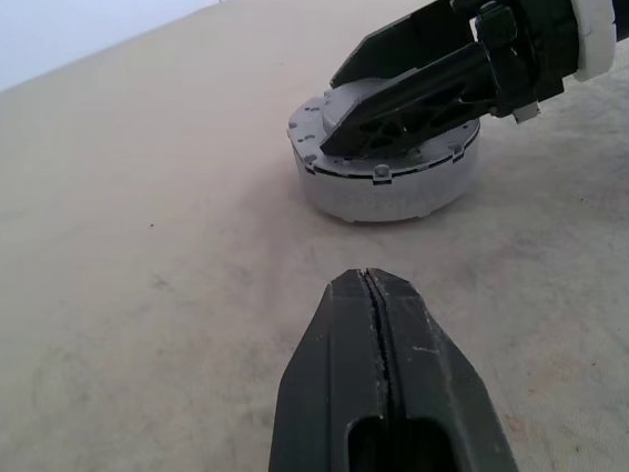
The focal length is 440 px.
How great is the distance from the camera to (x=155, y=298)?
0.189 m

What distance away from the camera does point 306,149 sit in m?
0.196

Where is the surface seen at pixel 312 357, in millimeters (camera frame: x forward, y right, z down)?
(67, 0, 19)

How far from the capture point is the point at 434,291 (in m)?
0.163

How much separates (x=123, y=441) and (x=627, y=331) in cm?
16.9

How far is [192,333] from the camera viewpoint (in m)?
0.170

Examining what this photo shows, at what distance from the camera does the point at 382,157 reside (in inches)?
7.10

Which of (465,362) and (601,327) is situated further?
(601,327)

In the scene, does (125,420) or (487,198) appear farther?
(487,198)

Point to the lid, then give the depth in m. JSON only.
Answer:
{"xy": [382, 172], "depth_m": 0.175}

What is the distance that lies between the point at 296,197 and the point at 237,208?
0.031 m

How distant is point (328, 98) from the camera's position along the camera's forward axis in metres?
0.212

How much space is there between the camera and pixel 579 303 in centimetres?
14.9

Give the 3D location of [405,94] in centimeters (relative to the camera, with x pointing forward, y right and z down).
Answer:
(15.7, 3.3, -5.1)

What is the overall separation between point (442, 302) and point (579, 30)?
100 millimetres

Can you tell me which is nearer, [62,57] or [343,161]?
[343,161]

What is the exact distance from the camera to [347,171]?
17.9 cm

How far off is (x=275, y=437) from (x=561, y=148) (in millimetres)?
218
